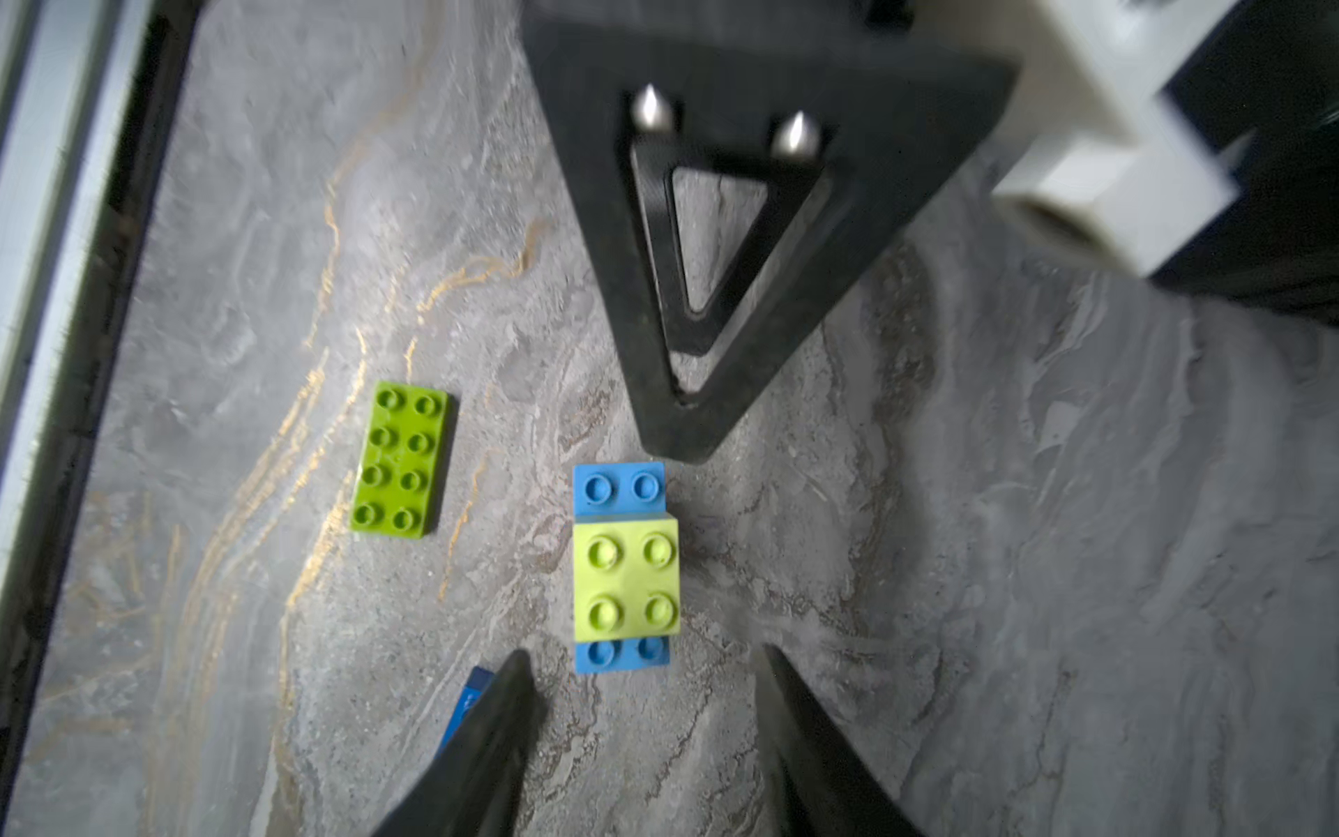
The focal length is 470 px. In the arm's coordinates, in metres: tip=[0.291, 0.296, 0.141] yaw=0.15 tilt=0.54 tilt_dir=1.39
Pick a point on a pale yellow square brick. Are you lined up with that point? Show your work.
Pale yellow square brick: pixel (625, 584)
Going straight down, the gripper lands at: (621, 599)
Error right in the picture ≈ 0.002 m
Error up in the picture ≈ 0.004 m
Picture right, in the arm's axes = (cos(yaw), sin(yaw)) = (cos(0.15), sin(0.15)) = (0.989, 0.149)
Picture up, in the arm's axes = (-sin(yaw), cos(yaw)) = (-0.149, 0.989)
Move = error right × picture right + error up × picture up = 0.002 × (0.989, 0.149) + 0.004 × (-0.149, 0.989) = (0.001, 0.004) m
New position = tip + move = (0.291, 0.296) + (0.001, 0.004) = (0.292, 0.300) m
Distance to move = √(0.001² + 0.004²) = 0.004 m
Lined up (within 0.02 m)? 0.004 < 0.02, so yes
